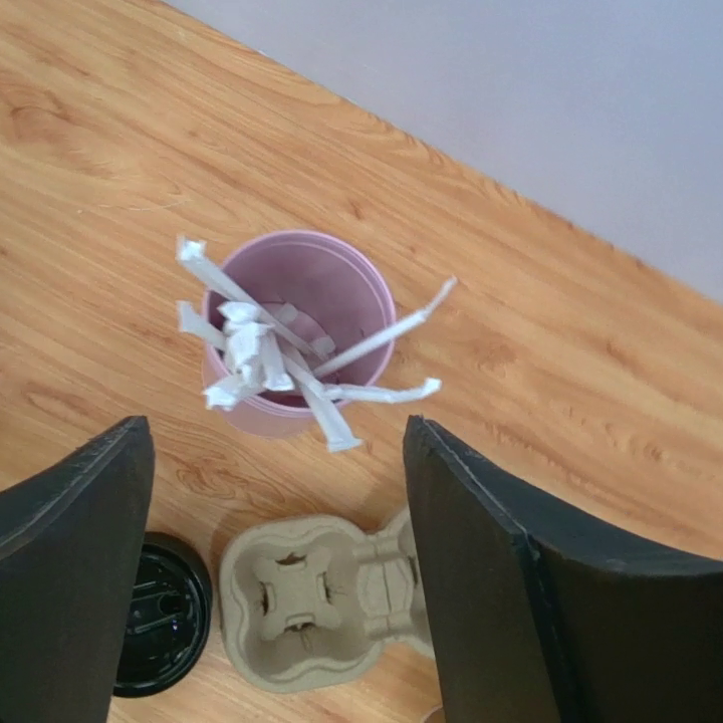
Once the picture is rotated 180 degrees, which would have the smaller top-origin y pixel value, the pink cup at pixel (x=302, y=269) or the black lid at pixel (x=169, y=619)?
Answer:
the black lid
Hand placement for shoving the black lid at pixel (x=169, y=619) away from the gripper: right or left side of it, from the camera's view?
Answer:
right
If the photo were rotated 180 degrees, which side of the pink cup at pixel (x=302, y=269) would the black lid at pixel (x=169, y=619) be on, left or right?
Answer:
right
After applying np.flipud to the image, which would appear higher, the pink cup at pixel (x=302, y=269) or the black lid at pixel (x=169, y=619)?
Answer:
the black lid
